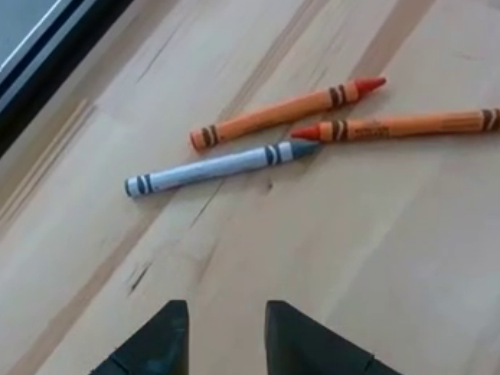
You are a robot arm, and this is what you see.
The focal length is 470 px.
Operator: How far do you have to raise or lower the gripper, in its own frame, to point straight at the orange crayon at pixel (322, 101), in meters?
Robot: up 0.044
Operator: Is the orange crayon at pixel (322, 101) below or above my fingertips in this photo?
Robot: above
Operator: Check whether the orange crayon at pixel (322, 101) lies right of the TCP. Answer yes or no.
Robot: yes
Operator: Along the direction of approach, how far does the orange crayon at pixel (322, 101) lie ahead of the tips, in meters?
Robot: 0.126
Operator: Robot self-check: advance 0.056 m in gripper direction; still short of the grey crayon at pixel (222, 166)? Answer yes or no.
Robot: yes
